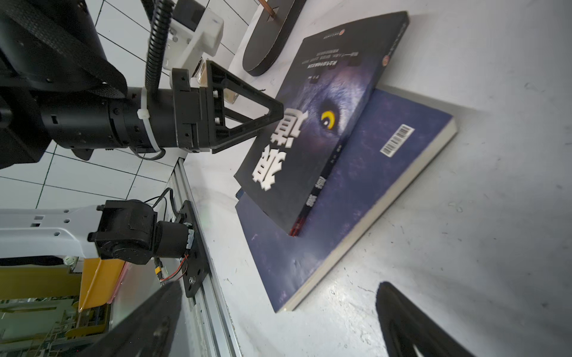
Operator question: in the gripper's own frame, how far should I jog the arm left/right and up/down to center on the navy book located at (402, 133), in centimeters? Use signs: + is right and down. +9.2, -4.9
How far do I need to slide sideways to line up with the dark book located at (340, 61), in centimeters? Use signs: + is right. +6.2
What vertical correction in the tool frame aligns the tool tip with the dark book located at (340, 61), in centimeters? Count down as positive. -9.6
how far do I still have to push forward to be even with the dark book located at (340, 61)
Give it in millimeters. 170
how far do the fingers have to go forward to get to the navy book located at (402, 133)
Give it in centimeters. 8.7
